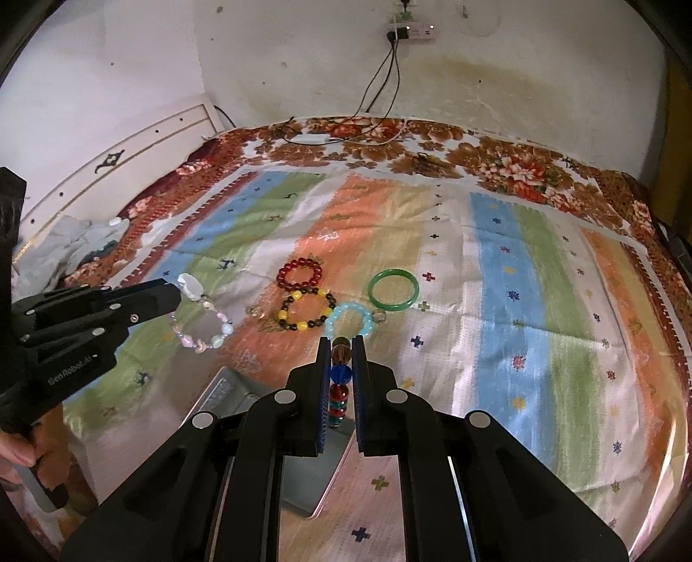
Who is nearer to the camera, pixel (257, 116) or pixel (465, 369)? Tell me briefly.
Pixel (465, 369) sits closer.
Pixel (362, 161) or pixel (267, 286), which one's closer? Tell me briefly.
Pixel (267, 286) is closer.
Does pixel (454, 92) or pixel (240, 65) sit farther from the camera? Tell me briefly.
The more distant is pixel (240, 65).
